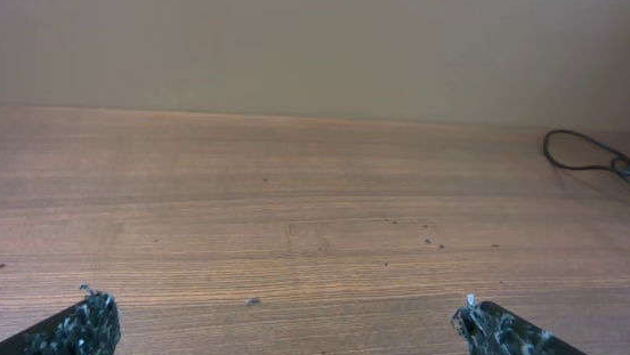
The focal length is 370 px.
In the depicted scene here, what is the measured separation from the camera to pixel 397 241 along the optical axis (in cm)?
38.9

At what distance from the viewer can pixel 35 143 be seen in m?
0.455

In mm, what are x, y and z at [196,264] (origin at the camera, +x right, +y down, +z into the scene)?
(-106, 77, 324)

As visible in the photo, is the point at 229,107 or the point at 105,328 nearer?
the point at 105,328

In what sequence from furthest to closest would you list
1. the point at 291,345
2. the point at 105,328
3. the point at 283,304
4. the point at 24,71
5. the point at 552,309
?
the point at 24,71
the point at 552,309
the point at 283,304
the point at 291,345
the point at 105,328

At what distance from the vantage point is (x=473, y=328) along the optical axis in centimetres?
9.7

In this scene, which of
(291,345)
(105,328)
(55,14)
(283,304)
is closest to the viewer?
(105,328)

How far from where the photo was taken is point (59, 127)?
496 millimetres

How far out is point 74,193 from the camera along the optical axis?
1.258 feet

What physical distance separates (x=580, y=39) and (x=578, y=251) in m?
0.428

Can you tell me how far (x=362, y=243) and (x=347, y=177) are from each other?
0.125 metres

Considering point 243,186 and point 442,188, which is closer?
point 243,186

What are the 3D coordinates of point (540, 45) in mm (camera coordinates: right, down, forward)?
(382, -225, 644)

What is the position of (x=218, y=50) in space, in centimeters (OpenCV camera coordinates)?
(-14.6, -19.1, 55.5)

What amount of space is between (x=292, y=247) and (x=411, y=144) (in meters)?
0.315

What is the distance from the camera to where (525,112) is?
0.712 m

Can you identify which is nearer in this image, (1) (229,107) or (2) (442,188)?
(2) (442,188)

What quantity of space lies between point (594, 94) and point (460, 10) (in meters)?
0.341

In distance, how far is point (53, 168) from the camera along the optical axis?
16.36 inches

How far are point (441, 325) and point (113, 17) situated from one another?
1.811 feet

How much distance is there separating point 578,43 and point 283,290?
0.673m

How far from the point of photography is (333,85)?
2.029ft

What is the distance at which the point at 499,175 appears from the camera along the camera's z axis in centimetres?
54.4
